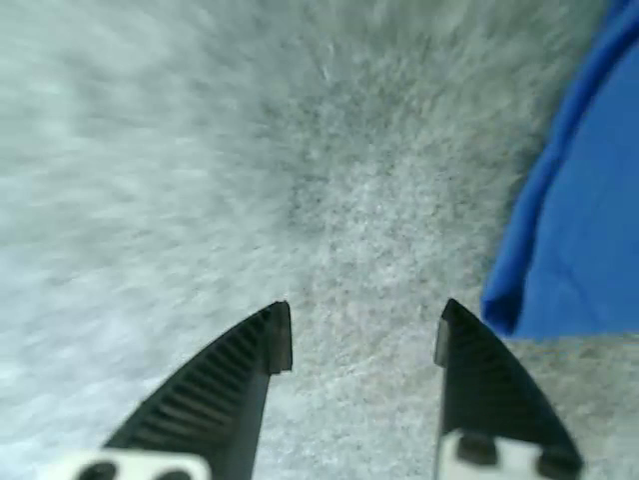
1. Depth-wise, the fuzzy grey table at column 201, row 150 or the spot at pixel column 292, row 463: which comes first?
the fuzzy grey table at column 201, row 150
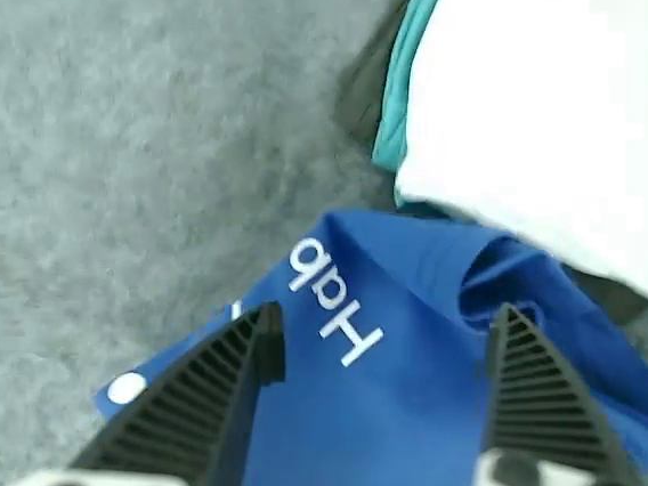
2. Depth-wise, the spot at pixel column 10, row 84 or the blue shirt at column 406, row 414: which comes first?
the blue shirt at column 406, row 414
